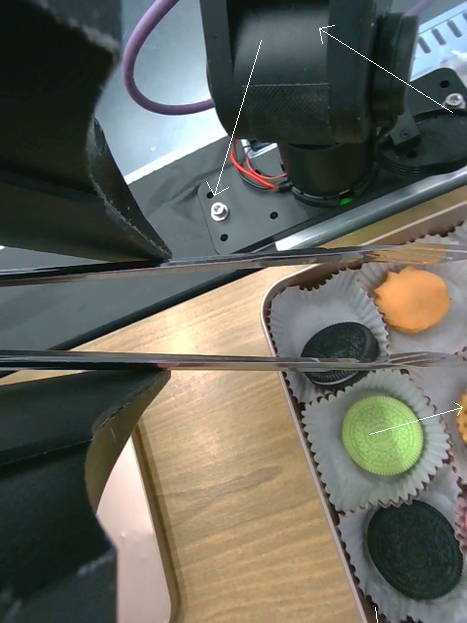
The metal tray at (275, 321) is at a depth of 23 centimeters.
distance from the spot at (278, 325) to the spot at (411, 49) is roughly 15 centimeters
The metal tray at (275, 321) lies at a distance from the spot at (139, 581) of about 20 centimeters.
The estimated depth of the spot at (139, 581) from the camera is 25 centimeters.
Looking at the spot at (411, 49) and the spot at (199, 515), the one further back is the spot at (199, 515).
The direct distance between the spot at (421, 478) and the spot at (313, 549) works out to 8 centimeters.
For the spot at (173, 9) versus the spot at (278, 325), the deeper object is the spot at (173, 9).
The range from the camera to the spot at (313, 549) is 23 centimeters.
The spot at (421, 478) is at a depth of 20 centimeters.
